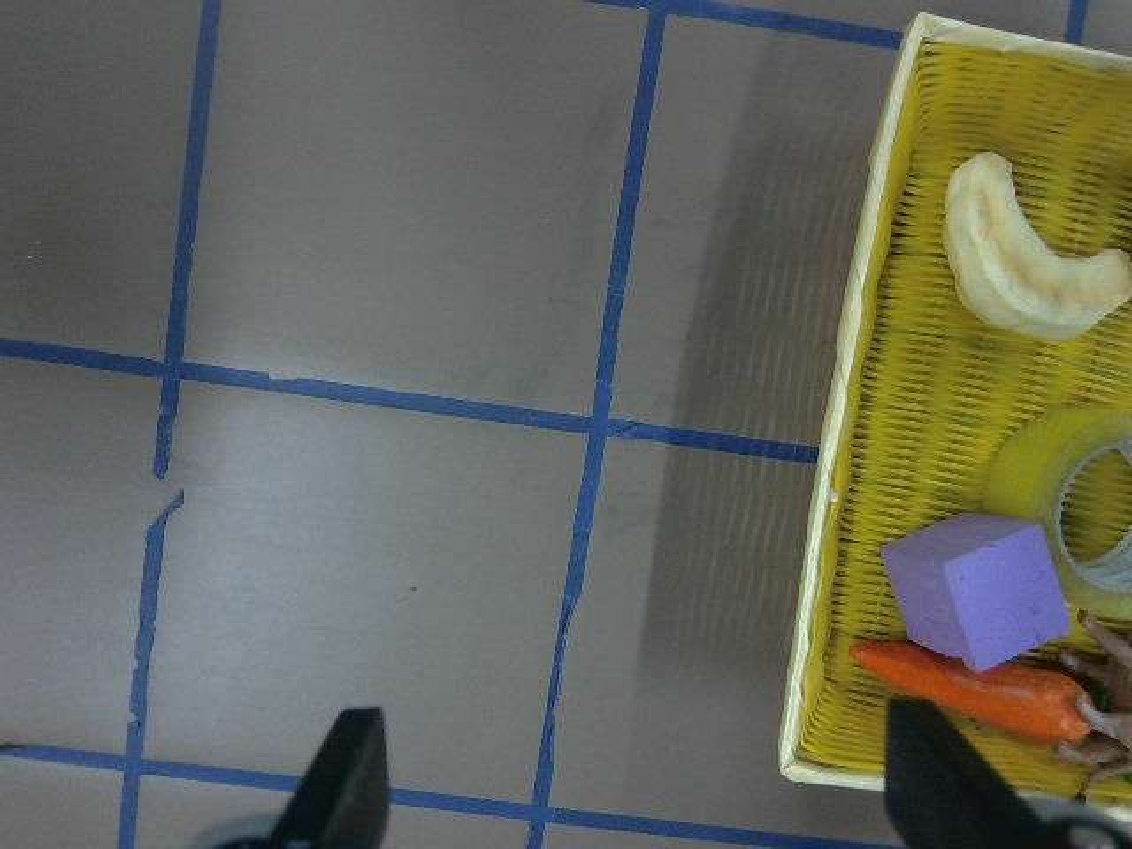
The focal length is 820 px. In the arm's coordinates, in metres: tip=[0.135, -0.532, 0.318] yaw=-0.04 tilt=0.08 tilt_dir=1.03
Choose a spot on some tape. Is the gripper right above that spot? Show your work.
Tape: at (1035, 469)
Where the gripper would land: (575, 508)
Error right in the image ≈ 0.242 m
Error up in the image ≈ 0.022 m
Image right, in the arm's axes = (cos(yaw), sin(yaw)) = (cos(-0.04), sin(-0.04)) = (0.999, -0.040)
Image up, in the arm's axes = (-sin(yaw), cos(yaw)) = (0.040, 0.999)
Move = error right × image right + error up × image up = 0.242 × (0.999, -0.040) + 0.022 × (0.040, 0.999) = (0.243, 0.012) m
New position = tip + move = (0.135, -0.532) + (0.243, 0.012) = (0.378, -0.520) m
Distance to move = √(0.243² + 0.012²) = 0.243 m
Lined up (within 0.02 m)? 0.243 ≥ 0.02, so no
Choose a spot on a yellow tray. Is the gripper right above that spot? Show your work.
Yellow tray: at (933, 388)
Where the gripper would land: (575, 508)
Error right in the image ≈ 0.206 m
Error up in the image ≈ 0.066 m
Image right, in the arm's axes = (cos(yaw), sin(yaw)) = (cos(-0.04), sin(-0.04)) = (0.999, -0.040)
Image up, in the arm's axes = (-sin(yaw), cos(yaw)) = (0.040, 0.999)
Move = error right × image right + error up × image up = 0.206 × (0.999, -0.040) + 0.066 × (0.040, 0.999) = (0.208, 0.058) m
New position = tip + move = (0.135, -0.532) + (0.208, 0.058) = (0.343, -0.474) m
Distance to move = √(0.208² + 0.058²) = 0.216 m
Lined up (within 0.02 m)? 0.216 ≥ 0.02, so no
